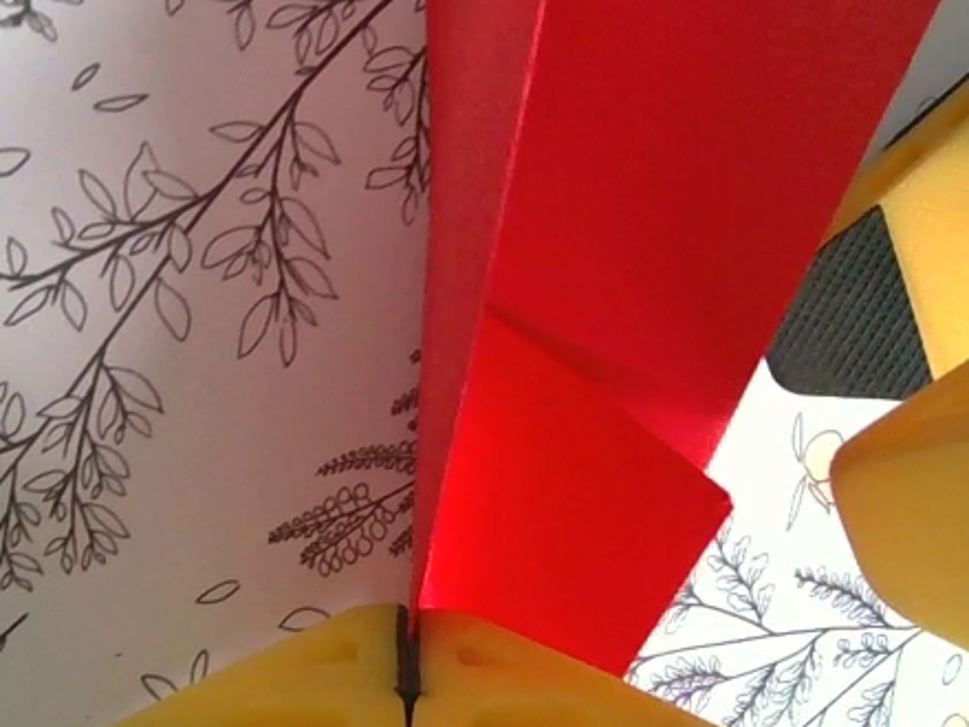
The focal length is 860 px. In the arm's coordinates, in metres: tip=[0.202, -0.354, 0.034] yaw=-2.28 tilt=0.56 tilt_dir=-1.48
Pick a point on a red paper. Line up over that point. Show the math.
Red paper: at (648, 139)
Where the gripper would land: (346, 595)
Error right in the picture ≈ 0.038 m
Error up in the picture ≈ 0.059 m
Picture right, in the arm's axes = (cos(yaw), sin(yaw)) = (cos(-2.28), sin(-2.28)) = (-0.651, -0.759)
Picture up, in the arm's axes = (-sin(yaw), cos(yaw)) = (0.759, -0.651)
Move = error right · picture right + error up · picture up = 0.038 · (-0.651, -0.759) + 0.059 · (0.759, -0.651) = (0.020, -0.067) m
Target = tip + move = (0.202, -0.354) + (0.020, -0.067) = (0.222, -0.421) m
Length of the move = √(0.020² + (-0.067)²) = 0.070 m
Already lined up (within 0.02 m)? 0.070 ≥ 0.02, so no
